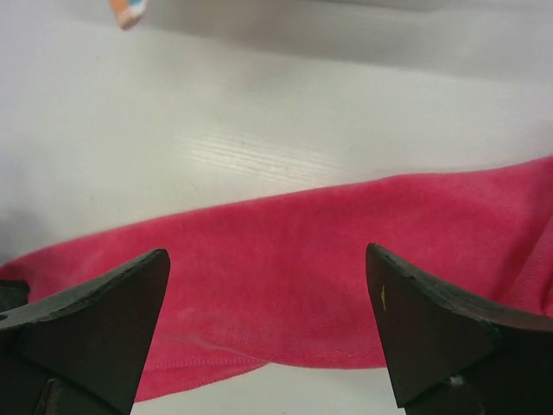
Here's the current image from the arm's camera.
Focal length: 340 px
How far away does the point at (215, 331) sit from the point where this was shot?
Answer: 26.8 centimeters
I'd like the distance from the camera to the point at (368, 402).
Answer: 24.5 centimeters
How far from the point at (102, 130) is the point at (295, 286)?
Answer: 22.4 centimeters
Is the point at (295, 286) more remote from the camera than the point at (102, 130)? Yes or no?
Answer: no
